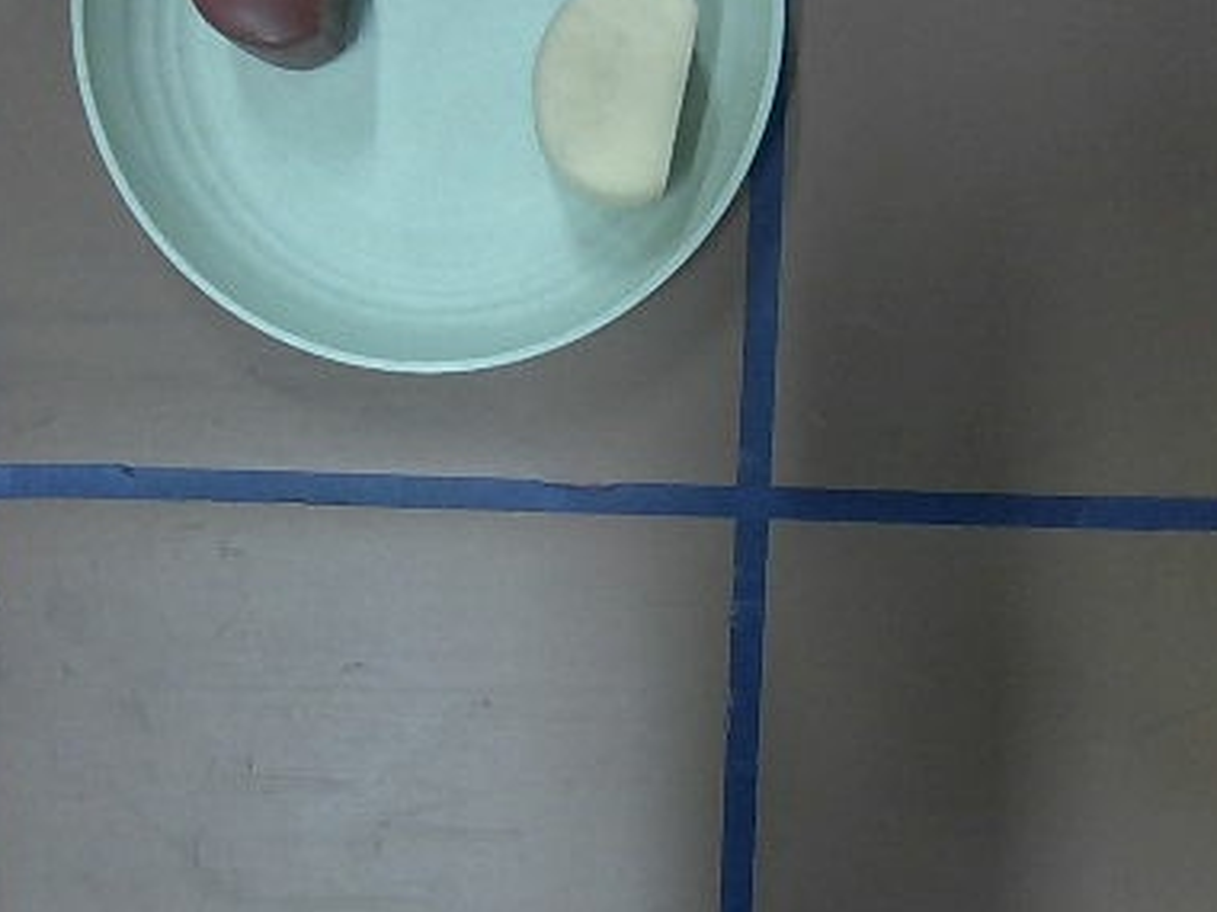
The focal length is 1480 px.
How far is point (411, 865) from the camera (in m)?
0.46
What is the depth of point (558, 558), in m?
0.45
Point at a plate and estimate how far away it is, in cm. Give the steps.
Pixel: (408, 260)
Opposite edges: (75, 44), (783, 44)
Span in pixels = 783 - 75 = 708 px
Actual span ≈ 19.9 cm
Depth = focal length × actual span / span in pixels = 1480 × 19.9 / 708 = 41.6 cm
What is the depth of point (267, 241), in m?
0.44
